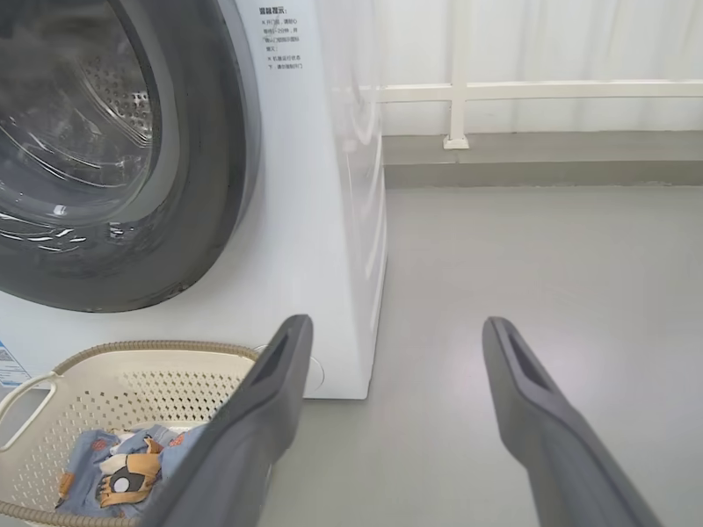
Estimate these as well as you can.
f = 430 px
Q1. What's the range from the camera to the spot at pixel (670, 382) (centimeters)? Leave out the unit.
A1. 59.6

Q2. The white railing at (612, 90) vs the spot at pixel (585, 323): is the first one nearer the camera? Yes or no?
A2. No

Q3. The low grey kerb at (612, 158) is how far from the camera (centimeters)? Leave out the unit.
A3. 113.9

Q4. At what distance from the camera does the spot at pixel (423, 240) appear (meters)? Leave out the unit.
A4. 1.013

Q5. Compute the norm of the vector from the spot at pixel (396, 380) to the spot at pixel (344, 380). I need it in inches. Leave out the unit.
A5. 4.4

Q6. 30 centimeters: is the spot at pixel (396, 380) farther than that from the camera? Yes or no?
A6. Yes

